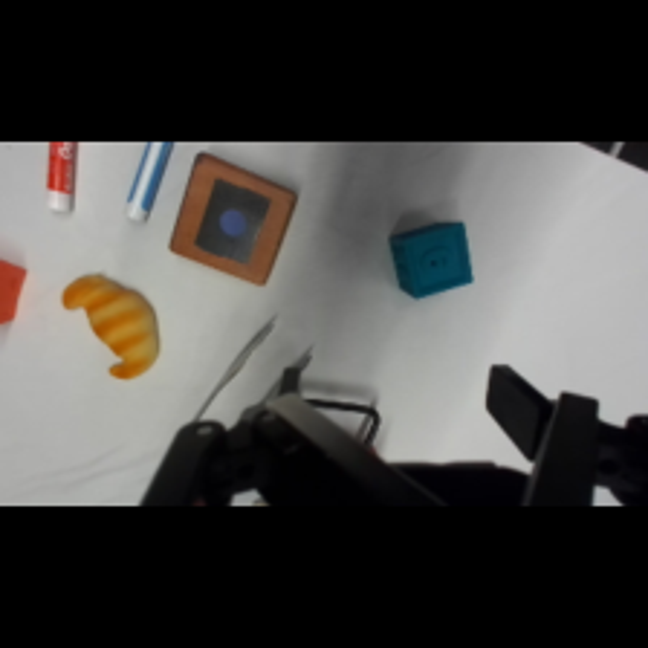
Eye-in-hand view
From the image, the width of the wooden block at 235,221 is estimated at 8.8 cm.
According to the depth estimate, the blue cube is 31.6 cm from the camera.
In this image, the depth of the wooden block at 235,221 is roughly 30.7 cm.
